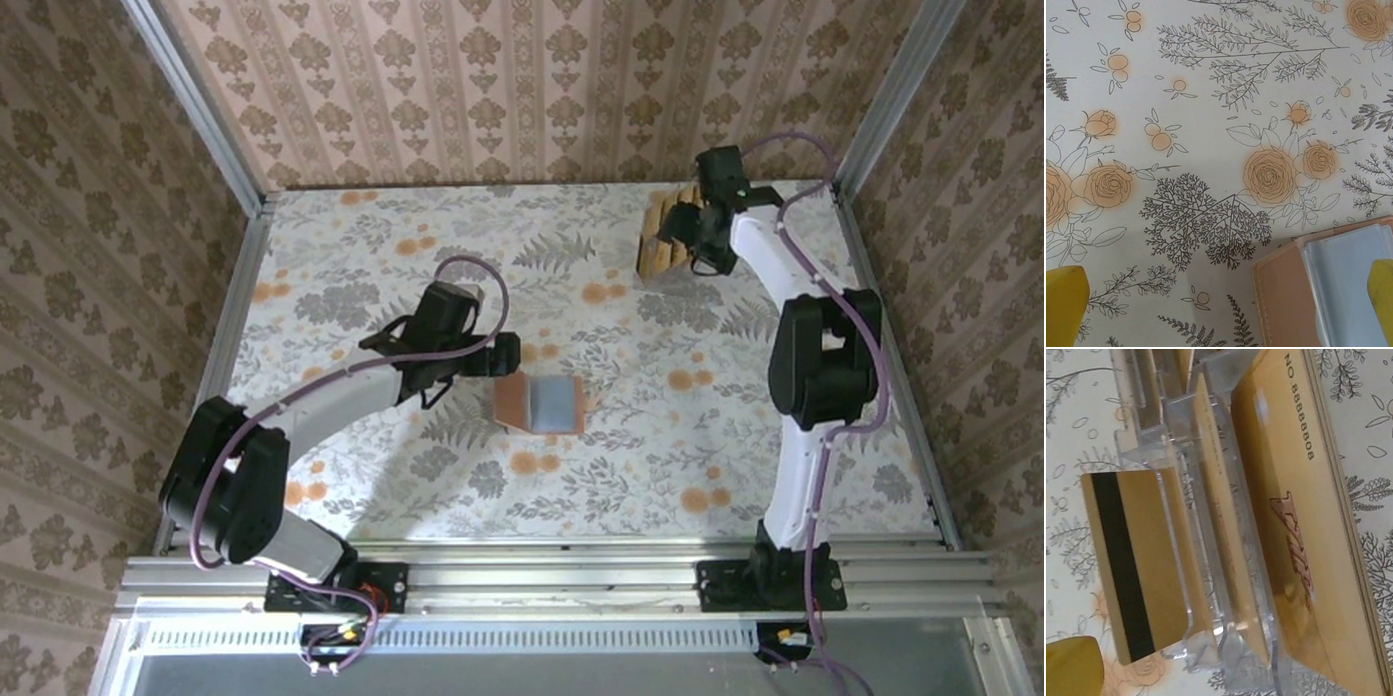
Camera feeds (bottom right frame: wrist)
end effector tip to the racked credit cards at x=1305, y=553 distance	2.6 cm
